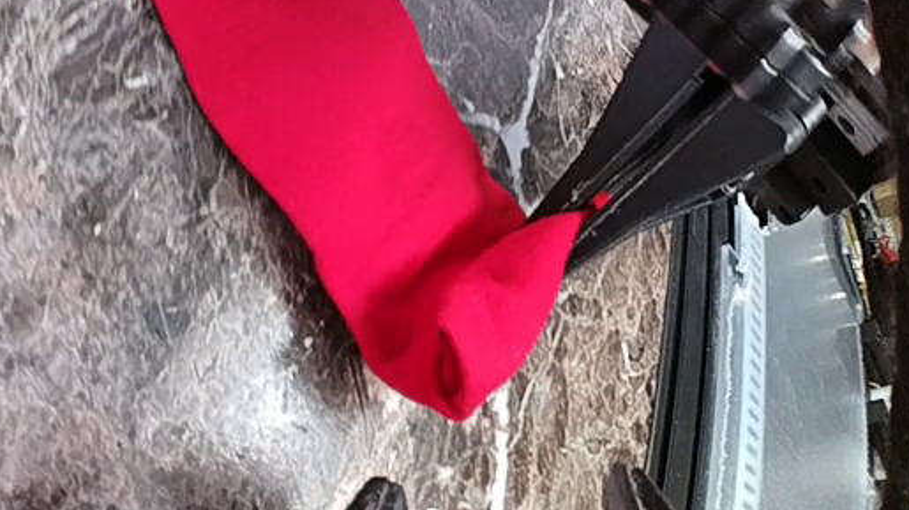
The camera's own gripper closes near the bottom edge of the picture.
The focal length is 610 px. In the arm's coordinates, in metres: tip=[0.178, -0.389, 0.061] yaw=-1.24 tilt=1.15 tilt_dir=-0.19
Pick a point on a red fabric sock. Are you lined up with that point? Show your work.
Red fabric sock: pixel (286, 22)
Going straight down, the gripper lands at: (332, 486)
Error right in the picture ~ -0.033 m
Error up in the picture ~ 0.108 m
Picture right, in the arm's axes = (cos(yaw), sin(yaw)) = (cos(-1.24), sin(-1.24)) = (0.325, -0.946)
Picture up, in the arm's axes = (-sin(yaw), cos(yaw)) = (0.946, 0.325)
Move = error right * picture right + error up * picture up = -0.033 * (0.325, -0.946) + 0.108 * (0.946, 0.325) = (0.091, 0.066) m
New position = tip + move = (0.178, -0.389) + (0.091, 0.066) = (0.269, -0.323) m
Distance to move = sqrt(0.091**2 + 0.066**2) = 0.112 m
Lined up (within 0.02 m)? 0.112 >= 0.02, so no
